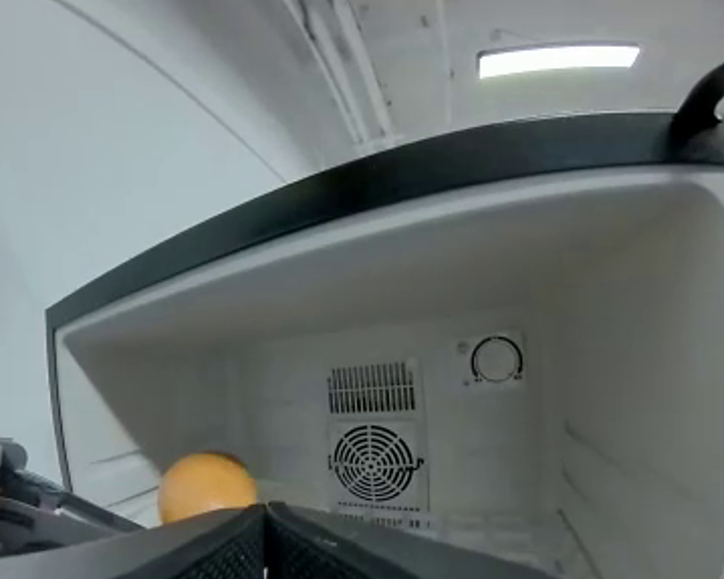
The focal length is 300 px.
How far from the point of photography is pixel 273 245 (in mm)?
110

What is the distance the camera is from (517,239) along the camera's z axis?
0.11 metres

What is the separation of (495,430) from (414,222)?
0.23 metres

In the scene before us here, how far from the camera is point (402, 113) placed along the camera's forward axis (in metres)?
2.88

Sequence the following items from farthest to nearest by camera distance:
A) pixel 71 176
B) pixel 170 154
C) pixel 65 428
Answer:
pixel 170 154, pixel 71 176, pixel 65 428

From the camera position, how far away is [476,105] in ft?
9.35

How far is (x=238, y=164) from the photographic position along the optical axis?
110.3 cm

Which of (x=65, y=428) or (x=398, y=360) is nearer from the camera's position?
(x=65, y=428)

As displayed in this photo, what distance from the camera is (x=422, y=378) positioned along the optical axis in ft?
0.91

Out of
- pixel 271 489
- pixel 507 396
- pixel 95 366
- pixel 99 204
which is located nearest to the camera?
pixel 95 366

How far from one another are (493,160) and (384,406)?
0.24 m

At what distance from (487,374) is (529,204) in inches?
8.10

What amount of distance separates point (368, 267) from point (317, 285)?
1.00 inches

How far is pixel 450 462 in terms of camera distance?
0.26 m

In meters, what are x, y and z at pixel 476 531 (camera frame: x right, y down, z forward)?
(0.113, 0.199, 0.218)

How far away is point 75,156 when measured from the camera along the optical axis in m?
0.43

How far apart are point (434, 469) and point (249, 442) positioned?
0.680 feet

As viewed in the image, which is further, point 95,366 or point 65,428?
point 95,366

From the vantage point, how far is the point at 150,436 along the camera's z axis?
0.20m

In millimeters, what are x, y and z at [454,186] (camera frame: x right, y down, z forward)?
(29, -31, 96)

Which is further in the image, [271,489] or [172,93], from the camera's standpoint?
[172,93]

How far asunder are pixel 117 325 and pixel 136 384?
0.09 m

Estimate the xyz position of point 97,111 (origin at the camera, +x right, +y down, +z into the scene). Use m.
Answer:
(-0.557, -0.447, 0.498)
